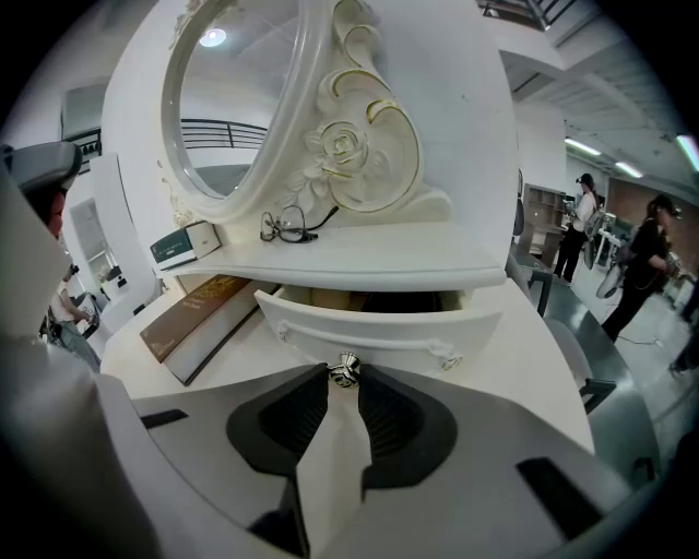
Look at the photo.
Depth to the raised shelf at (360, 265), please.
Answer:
~11.4 cm
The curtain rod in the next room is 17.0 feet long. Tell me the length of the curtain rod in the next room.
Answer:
The curtain rod is 17.0 feet long.
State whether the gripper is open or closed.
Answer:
The gripper is partly open, with a gap between its fingers.
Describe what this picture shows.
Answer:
A gripper reaches toward the shiny knob of a partly open drawer on a white vanity table with an ornate oval mirror, books and a pair of glasses, while people stand in the room behind.
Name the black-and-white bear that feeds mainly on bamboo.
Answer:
The giant panda
